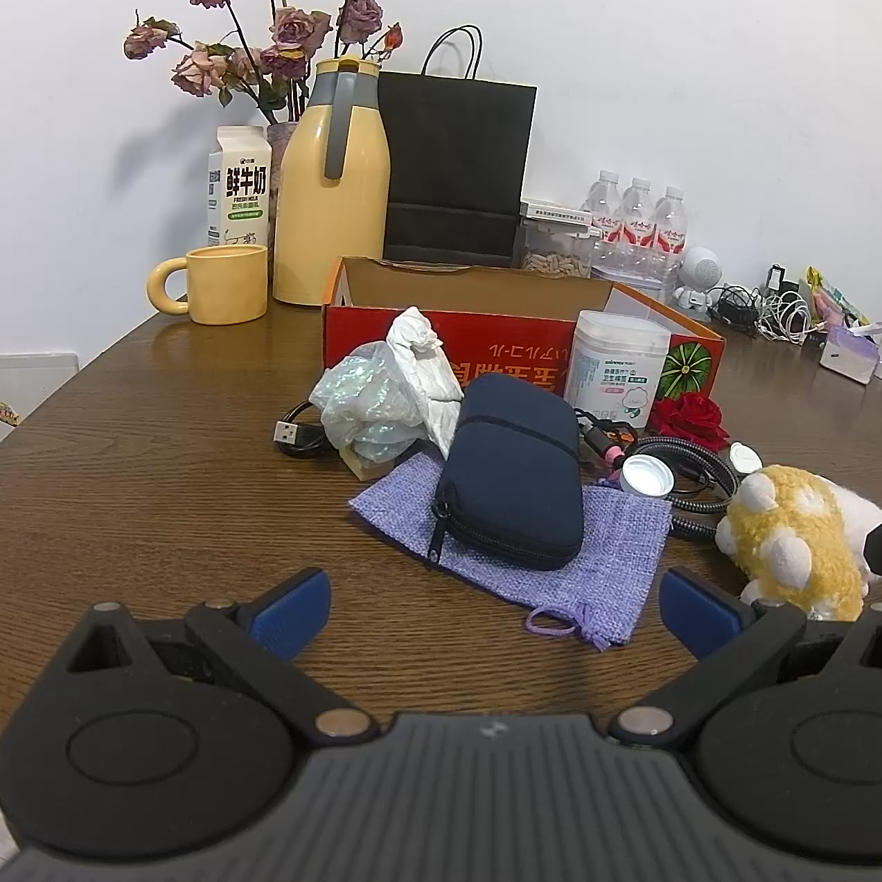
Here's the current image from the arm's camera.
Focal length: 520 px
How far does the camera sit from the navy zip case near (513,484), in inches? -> About 9.3 in.
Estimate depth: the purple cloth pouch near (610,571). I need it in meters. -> Looks like 0.230 m.
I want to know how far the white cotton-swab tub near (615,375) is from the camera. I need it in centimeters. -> Roughly 34.6 cm from the viewpoint.
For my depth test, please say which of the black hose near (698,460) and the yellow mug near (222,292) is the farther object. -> The yellow mug lies farther out.
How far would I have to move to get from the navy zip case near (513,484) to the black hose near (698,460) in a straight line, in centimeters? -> Just about 15.7 cm.
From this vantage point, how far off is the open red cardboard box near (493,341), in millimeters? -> It's 362 mm away.
